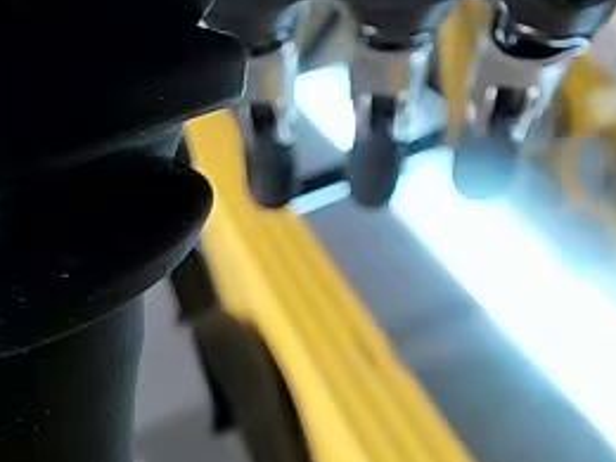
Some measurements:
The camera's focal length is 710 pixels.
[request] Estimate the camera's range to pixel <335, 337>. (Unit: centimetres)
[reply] Roughly 57.3 centimeters
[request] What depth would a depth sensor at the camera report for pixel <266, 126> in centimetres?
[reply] Roughly 16.8 centimeters
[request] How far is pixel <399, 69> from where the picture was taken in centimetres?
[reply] Roughly 17.8 centimeters
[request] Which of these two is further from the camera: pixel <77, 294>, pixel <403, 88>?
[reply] Pixel <403, 88>
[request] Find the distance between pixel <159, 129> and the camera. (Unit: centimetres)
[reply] Roughly 6.5 centimeters
